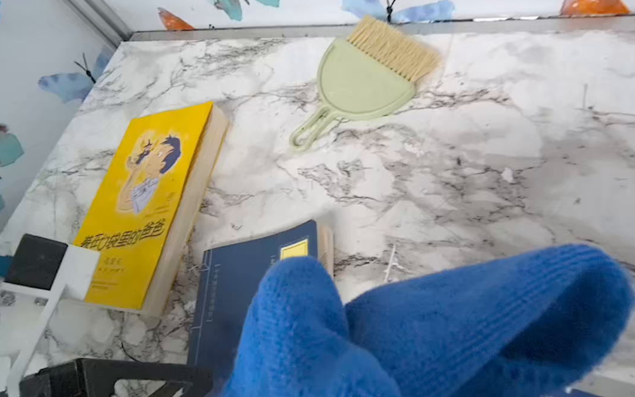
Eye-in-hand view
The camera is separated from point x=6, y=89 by 60.7cm.
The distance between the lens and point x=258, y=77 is 49.4cm.
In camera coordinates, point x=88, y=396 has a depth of 23.3cm.
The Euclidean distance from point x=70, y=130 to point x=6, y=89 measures 10.1cm.
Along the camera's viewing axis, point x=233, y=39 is 55.6cm out.
